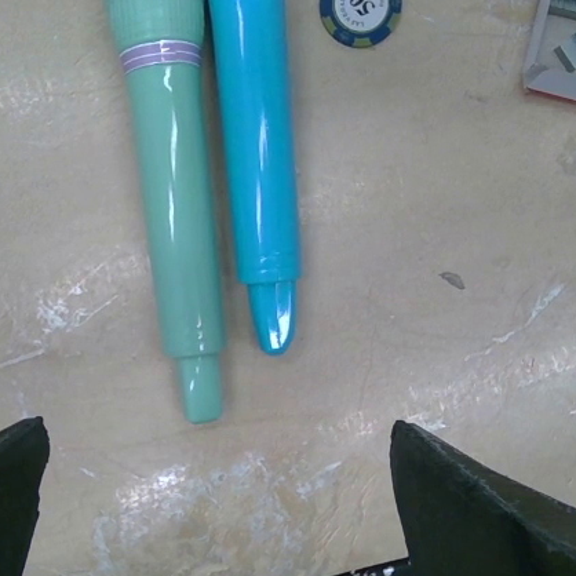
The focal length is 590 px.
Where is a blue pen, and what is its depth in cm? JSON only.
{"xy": [255, 196], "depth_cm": 27.0}
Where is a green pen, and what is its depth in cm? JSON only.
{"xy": [166, 131], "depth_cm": 26.3}
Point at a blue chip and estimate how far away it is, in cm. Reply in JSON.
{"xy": [352, 33], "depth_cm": 28.8}
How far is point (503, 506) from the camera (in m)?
0.089
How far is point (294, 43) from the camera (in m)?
0.291
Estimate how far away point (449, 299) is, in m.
0.306
